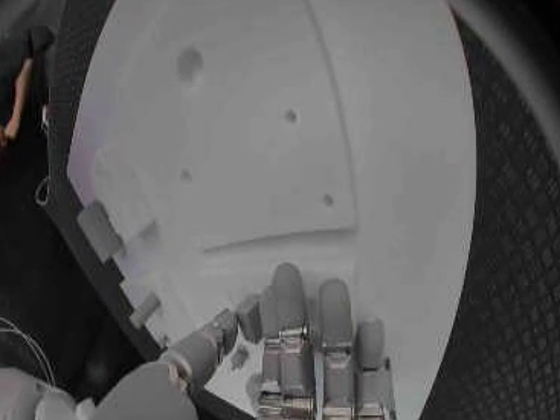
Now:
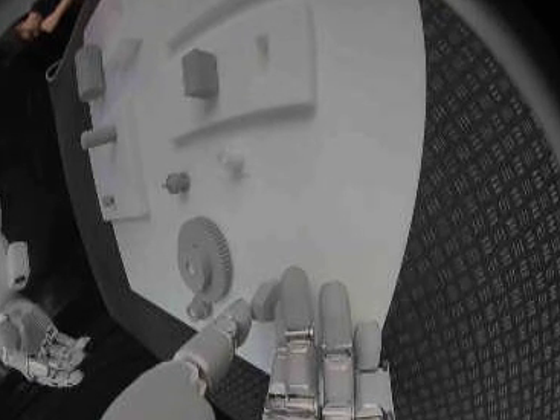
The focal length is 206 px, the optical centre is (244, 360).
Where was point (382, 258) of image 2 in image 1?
out of view
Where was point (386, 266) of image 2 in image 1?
out of view
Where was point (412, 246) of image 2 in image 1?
[425, 418]
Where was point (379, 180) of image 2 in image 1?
[404, 391]
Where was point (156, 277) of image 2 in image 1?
[220, 385]
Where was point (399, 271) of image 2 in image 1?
out of view
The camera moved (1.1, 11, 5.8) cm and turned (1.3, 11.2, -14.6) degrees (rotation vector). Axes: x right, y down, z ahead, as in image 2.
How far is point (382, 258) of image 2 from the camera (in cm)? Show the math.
In image 1: out of view, so can't triangulate
Depth by eye ≈ 8.8 cm
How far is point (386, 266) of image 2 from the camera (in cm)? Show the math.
In image 1: out of view, so can't triangulate
Depth by eye ≈ 8.8 cm
